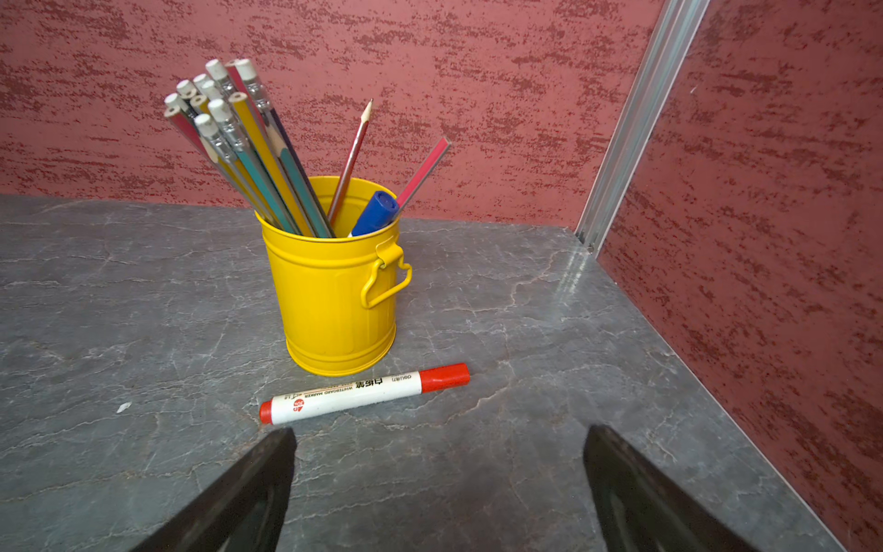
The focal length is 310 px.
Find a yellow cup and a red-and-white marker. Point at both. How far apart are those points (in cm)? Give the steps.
Yellow cup: at (335, 277), depth ≈ 19.1 cm
Red-and-white marker: at (292, 407), depth ≈ 20.5 cm
Gap in the image plane ≈ 8.7 cm
Depth gap = 20.5 - 19.1 = 1.4 cm
Total distance = sqrt(gap in the image plane^2 + depth gap^2) = sqrt(8.7^2 + 1.4^2) = 8.8 cm
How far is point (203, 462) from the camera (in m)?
0.190
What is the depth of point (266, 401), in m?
0.208
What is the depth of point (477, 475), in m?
0.197
